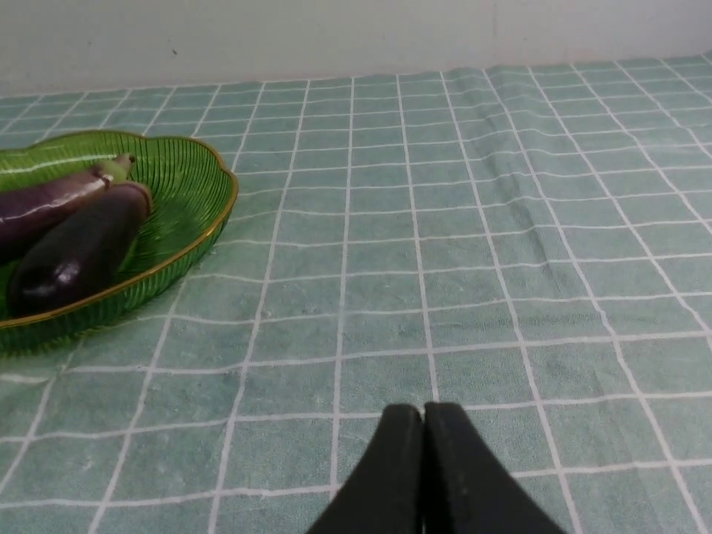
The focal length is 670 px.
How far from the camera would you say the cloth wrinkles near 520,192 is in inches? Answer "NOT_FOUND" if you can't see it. 18.9 inches
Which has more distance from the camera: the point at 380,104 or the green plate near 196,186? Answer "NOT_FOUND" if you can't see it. The point at 380,104
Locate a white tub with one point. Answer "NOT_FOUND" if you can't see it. NOT_FOUND
